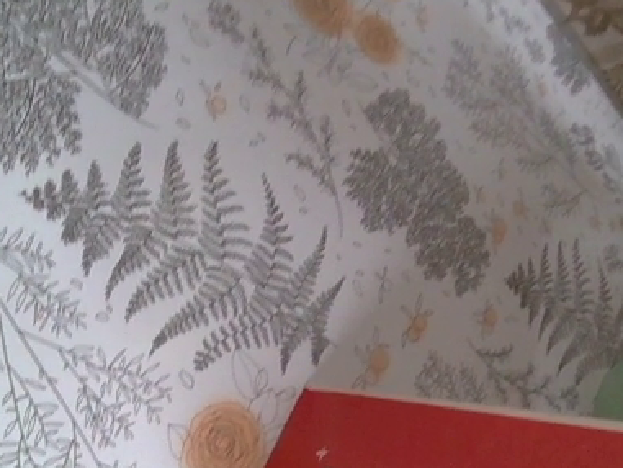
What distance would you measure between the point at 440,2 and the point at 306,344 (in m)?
0.24

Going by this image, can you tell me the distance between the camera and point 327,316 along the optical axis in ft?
1.08

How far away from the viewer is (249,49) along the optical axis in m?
0.33

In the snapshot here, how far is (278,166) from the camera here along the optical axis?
1.067 ft

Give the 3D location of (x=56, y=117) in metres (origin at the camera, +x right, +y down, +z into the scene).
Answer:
(-0.105, -0.048, 0.267)

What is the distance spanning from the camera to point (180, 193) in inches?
11.53

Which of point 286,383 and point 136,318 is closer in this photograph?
point 136,318

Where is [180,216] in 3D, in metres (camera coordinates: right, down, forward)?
(-0.059, -0.007, 0.291)

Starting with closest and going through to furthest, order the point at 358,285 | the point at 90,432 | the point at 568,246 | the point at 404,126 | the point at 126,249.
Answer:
the point at 90,432, the point at 126,249, the point at 358,285, the point at 404,126, the point at 568,246

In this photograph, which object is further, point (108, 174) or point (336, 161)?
point (336, 161)

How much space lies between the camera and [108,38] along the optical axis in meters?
0.28

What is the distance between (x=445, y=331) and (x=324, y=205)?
11.0 centimetres

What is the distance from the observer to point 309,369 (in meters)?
0.32

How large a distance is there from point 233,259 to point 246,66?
9.7 cm

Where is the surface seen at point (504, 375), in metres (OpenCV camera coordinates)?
(0.124, 0.091, 0.399)

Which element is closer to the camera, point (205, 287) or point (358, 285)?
point (205, 287)

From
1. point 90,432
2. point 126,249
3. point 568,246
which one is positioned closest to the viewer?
point 90,432

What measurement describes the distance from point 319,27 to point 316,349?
0.17m

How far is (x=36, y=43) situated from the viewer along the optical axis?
0.875 feet

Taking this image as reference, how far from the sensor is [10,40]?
26.1 centimetres

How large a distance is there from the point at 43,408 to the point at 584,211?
15.42 inches

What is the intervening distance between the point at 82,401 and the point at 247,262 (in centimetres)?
9.7

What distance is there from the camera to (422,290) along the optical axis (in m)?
0.37
